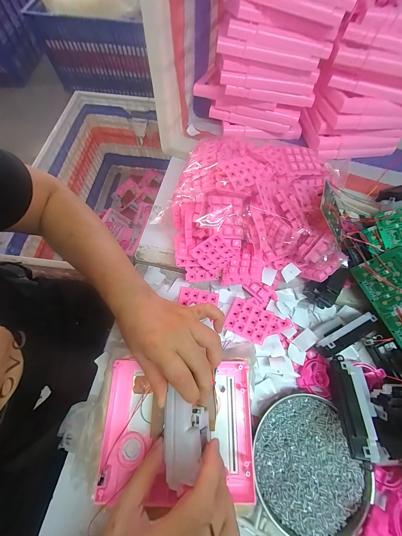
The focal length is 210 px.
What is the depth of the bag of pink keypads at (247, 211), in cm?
33.3
